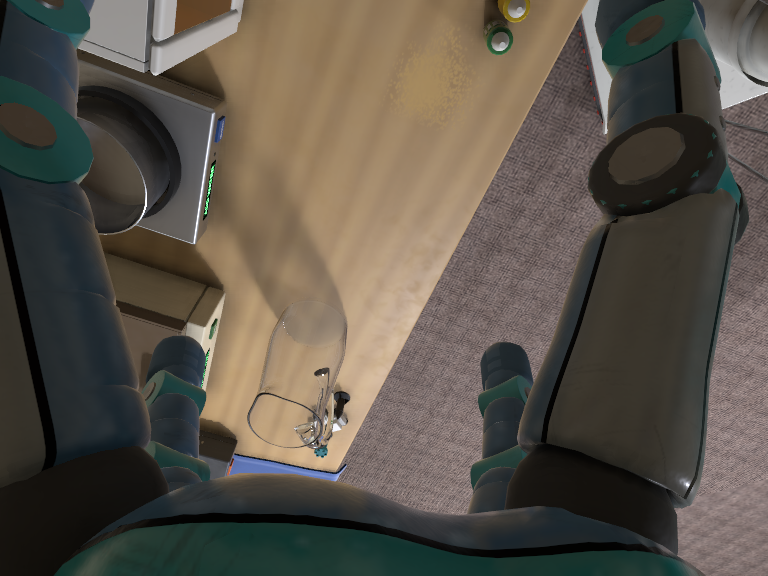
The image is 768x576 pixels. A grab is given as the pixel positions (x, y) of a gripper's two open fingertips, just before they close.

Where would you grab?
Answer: [[478, 53], [518, 23]]

